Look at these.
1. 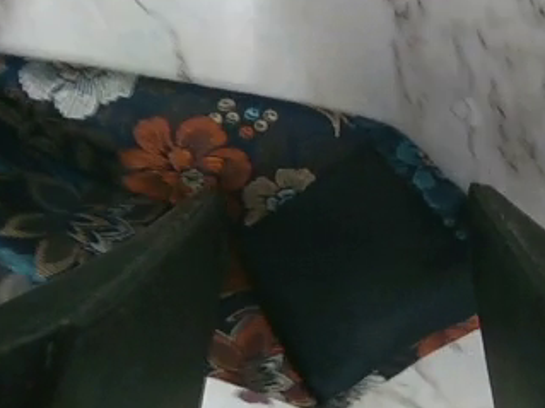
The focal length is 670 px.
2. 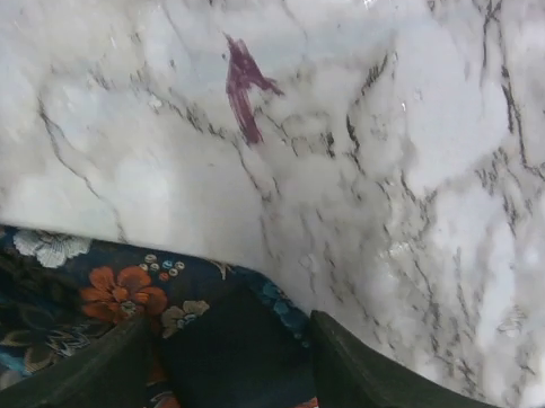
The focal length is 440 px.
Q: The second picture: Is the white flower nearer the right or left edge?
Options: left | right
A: left
